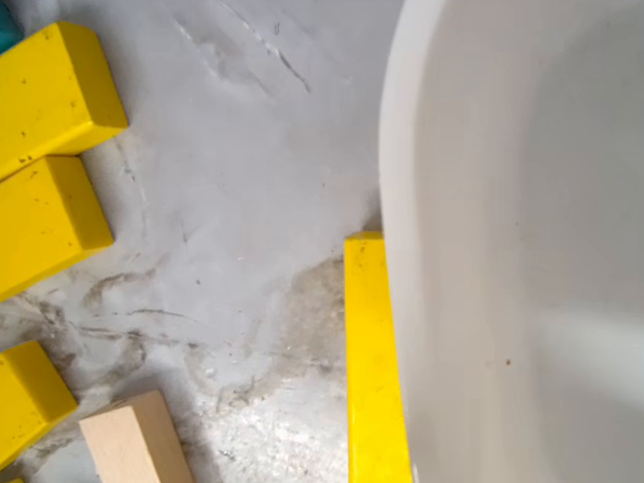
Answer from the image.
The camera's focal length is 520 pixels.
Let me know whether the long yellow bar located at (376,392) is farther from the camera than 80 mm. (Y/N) Y
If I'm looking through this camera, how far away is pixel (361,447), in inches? about 5.5 in
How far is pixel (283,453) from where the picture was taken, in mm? about 167 mm
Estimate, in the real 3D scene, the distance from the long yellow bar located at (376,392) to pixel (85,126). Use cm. about 10.8 cm
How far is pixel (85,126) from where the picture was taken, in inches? about 6.3 in
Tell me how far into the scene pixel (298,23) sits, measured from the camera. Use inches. about 5.8 in
